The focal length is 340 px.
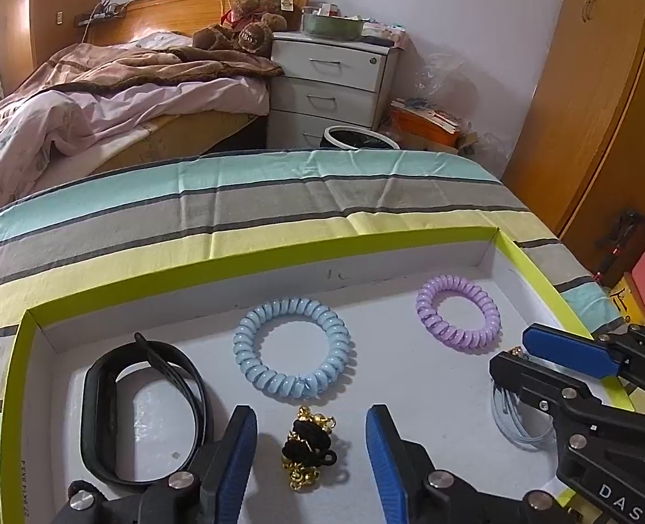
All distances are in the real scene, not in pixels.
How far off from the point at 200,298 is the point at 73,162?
0.645 meters

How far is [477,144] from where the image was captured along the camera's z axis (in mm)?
1431

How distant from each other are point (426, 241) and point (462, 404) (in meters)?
0.094

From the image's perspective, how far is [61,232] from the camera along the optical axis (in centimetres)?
20.2

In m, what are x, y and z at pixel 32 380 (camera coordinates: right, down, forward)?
(-0.127, 0.044, 0.103)

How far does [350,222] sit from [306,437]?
0.533ft

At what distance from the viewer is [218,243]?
0.680 feet

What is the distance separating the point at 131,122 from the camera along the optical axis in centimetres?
67.2

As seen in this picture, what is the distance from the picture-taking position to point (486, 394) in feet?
0.481

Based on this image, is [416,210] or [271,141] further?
[271,141]

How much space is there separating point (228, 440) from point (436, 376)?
0.345 ft

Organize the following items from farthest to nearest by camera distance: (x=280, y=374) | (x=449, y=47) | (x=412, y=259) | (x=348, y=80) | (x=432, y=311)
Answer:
(x=449, y=47)
(x=348, y=80)
(x=412, y=259)
(x=432, y=311)
(x=280, y=374)

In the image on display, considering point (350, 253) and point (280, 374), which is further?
point (350, 253)

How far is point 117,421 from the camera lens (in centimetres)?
11.0

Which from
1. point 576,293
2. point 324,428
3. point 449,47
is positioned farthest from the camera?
point 449,47

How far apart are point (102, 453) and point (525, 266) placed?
0.788 feet

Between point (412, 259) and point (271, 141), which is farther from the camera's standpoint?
point (271, 141)

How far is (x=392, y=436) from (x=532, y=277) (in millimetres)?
151

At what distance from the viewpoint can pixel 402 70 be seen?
1.293 m

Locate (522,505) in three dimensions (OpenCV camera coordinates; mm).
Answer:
(50, 56, 57)

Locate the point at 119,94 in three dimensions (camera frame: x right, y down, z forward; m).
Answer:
(-0.491, -0.447, 0.674)

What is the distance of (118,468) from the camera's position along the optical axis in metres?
0.098

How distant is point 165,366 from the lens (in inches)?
4.77
